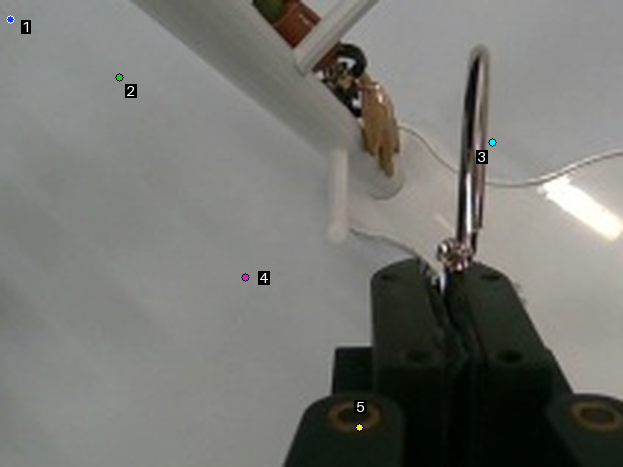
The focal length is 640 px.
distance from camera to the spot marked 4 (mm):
353
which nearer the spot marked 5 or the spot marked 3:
spot marked 5
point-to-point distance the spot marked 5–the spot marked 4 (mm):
286
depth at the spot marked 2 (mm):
411
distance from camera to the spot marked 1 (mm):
457
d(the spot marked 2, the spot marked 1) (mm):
105
